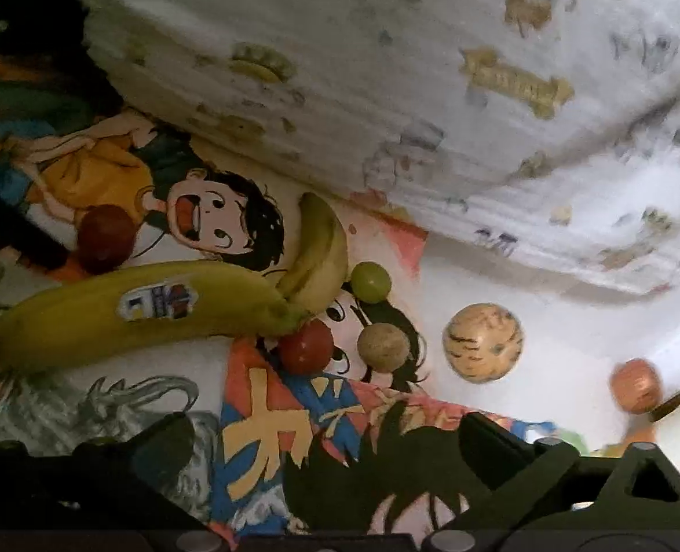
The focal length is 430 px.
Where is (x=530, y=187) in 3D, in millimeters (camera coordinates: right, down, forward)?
(134, -64, 280)

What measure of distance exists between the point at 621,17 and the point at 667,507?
0.250m

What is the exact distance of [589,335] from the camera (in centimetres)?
42.3

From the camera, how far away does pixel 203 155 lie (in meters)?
0.272

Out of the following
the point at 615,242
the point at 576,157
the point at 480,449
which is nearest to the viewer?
the point at 480,449

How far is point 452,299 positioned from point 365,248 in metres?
0.086

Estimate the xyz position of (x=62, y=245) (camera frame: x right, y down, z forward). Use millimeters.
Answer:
(-132, -18, 177)

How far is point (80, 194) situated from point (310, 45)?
14.8cm

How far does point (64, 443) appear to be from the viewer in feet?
0.429

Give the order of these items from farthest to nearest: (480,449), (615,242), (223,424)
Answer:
1. (615,242)
2. (223,424)
3. (480,449)

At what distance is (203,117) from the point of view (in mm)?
242

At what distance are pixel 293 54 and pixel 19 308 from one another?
0.592ft

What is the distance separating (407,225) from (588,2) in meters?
0.208

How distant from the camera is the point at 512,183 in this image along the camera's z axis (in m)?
0.276

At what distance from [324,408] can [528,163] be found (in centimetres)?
20.0

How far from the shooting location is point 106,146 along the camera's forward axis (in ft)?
0.767

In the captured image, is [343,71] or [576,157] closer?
[343,71]

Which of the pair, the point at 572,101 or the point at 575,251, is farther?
the point at 575,251

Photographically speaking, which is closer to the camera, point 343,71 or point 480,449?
point 480,449

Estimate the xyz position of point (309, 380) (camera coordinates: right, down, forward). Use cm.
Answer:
(-1.5, 5.3, 21.5)

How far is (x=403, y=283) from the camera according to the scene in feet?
1.028

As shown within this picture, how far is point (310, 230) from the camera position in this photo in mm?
265

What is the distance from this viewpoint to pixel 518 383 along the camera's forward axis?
322mm
